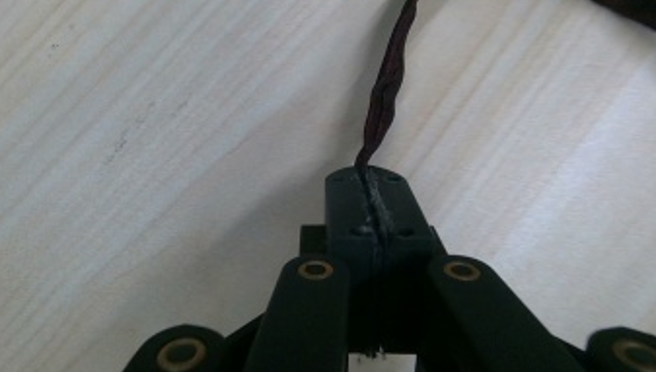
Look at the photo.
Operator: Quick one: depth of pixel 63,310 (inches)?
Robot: 4.4 inches
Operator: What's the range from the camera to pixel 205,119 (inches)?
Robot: 4.6 inches
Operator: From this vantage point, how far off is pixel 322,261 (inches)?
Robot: 3.0 inches
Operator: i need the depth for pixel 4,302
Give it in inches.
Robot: 4.4 inches
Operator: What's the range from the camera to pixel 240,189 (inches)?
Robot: 4.5 inches
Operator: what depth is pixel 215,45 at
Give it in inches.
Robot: 4.6 inches
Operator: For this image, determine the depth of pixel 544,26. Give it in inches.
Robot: 4.7 inches
